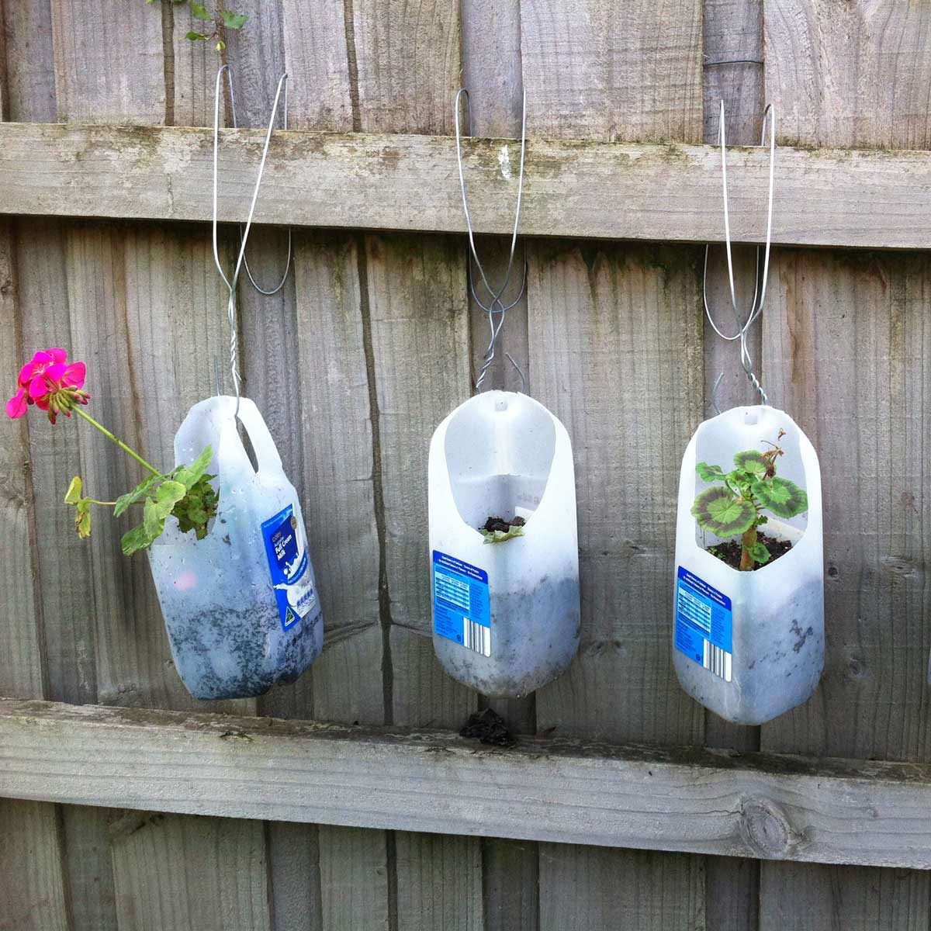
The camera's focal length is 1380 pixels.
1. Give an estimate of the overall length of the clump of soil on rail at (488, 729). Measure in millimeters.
48 millimeters
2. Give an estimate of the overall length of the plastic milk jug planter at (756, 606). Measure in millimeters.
243 millimeters
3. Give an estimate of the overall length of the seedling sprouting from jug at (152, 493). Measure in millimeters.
189 millimeters
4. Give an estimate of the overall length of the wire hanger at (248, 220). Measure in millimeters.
293 millimeters
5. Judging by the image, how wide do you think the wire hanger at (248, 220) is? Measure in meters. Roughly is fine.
0.06 meters
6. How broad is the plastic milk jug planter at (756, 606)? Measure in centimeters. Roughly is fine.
11 centimeters
